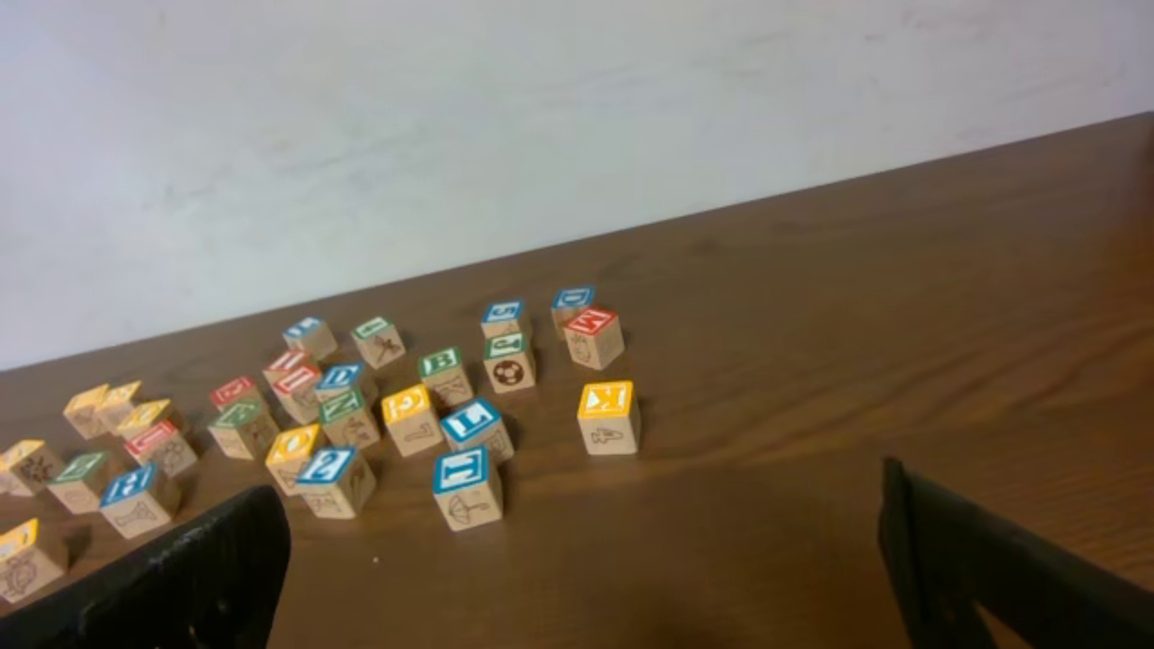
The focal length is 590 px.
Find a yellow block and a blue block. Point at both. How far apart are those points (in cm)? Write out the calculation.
Yellow block: pixel (606, 408), depth ≈ 33.1 cm
Blue block: pixel (462, 480), depth ≈ 30.8 cm
Offset across the image ≈ 8.5 cm
Depth offset = 33.1 - 30.8 = 2.3 cm
Total distance = sqrt(offset across the image^2 + depth offset^2) = sqrt(8.5^2 + 2.3^2) = 8.8 cm
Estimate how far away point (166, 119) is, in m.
0.551
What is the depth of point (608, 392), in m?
0.342
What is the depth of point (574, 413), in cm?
38.2
